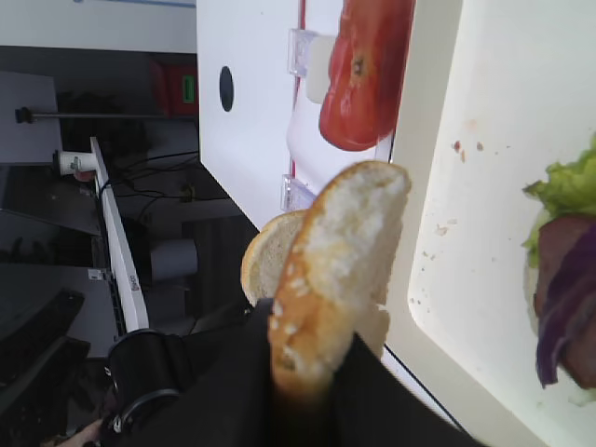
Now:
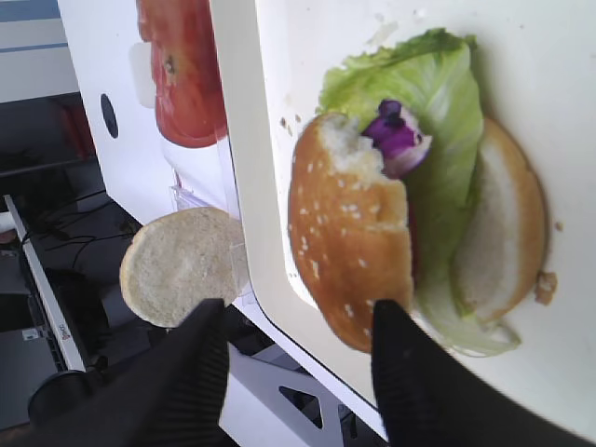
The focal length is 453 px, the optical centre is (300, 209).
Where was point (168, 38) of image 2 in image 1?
[364, 39]
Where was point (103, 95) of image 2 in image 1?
[225, 67]
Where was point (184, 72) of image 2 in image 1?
[368, 75]
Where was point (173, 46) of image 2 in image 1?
[366, 47]
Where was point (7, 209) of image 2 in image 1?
[91, 150]
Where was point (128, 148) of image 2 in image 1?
[238, 123]
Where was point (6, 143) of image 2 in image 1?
[96, 87]
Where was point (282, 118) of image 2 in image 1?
[457, 142]
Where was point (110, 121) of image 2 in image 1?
[226, 94]
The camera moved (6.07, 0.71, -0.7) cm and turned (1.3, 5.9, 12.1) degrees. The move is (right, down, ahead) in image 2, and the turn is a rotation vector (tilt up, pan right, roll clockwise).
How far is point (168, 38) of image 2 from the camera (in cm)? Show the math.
Match in image 1: (364, 39)
Lens distortion: small
With the camera's turn undone = (364, 39) rotated by (-1.3, -5.9, -12.1) degrees = (282, 47)
Disparity in x = 282 − 168 = 114 px
Pixels from centre = 282 − 300 = -18 px
Depth = (focal length × move right − pixels from centre × move ahead) ÷ disparity = (453 × 6.07 − (-18) × (-0.7)) ÷ 114 = (2749.71 − 12.6) ÷ 114 = 2737.11 ÷ 114 = 24.0 cm
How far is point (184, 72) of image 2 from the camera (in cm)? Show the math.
Match in image 1: (368, 75)
Lens distortion: small
With the camera's turn undone = (368, 75) rotated by (-1.3, -5.9, -12.1) degrees = (293, 81)
Disparity in x = 293 − 184 = 109 px
Pixels from centre = 293 − 300 = -7 px
Depth = (focal length × move right − pixels from centre × move ahead) ÷ disparity = (453 × 6.07 − (-7) × (-0.7)) ÷ 109 = (2749.71 − 4.9) ÷ 109 = 2744.81 ÷ 109 = 25.2 cm
